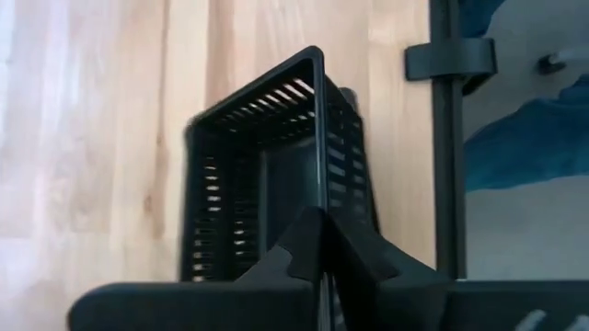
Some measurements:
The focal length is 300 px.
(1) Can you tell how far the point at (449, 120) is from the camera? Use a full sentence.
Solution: The distance from the camera to the point at (449, 120) is 232 millimeters.
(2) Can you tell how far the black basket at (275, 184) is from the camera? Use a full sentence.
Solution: The distance from the camera to the black basket at (275, 184) is 208 millimeters.
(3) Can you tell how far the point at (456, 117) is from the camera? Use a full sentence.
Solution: The distance from the camera to the point at (456, 117) is 231 millimeters.
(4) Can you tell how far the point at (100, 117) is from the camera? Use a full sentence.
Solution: The distance from the camera to the point at (100, 117) is 287 millimeters.
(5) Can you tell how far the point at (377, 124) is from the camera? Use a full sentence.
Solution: The distance from the camera to the point at (377, 124) is 241 millimeters.
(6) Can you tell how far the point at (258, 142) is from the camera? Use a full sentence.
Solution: The distance from the camera to the point at (258, 142) is 211 millimeters.
